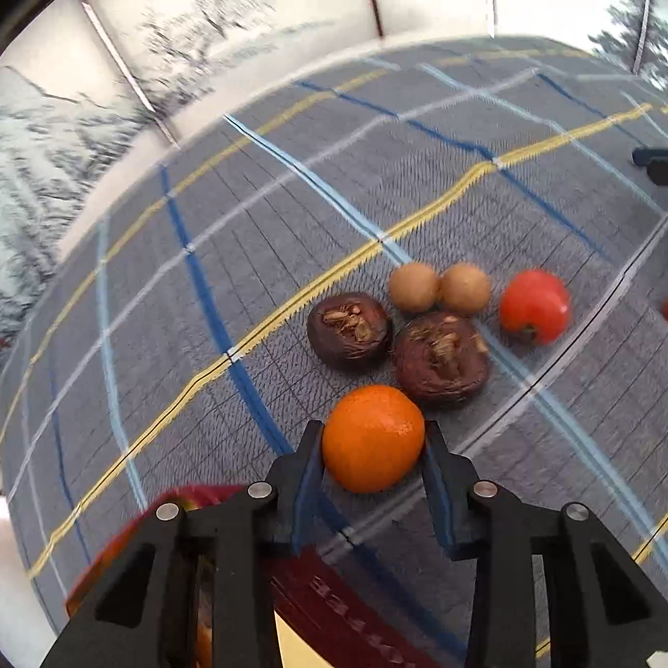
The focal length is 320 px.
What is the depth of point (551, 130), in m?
0.20
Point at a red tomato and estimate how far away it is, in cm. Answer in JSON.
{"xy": [535, 306], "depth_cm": 11.7}
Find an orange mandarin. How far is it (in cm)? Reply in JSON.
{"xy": [373, 437], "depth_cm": 9.7}
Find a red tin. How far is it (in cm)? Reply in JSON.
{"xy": [334, 612], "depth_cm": 8.6}
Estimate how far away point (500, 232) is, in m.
0.16
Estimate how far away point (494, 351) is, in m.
0.14
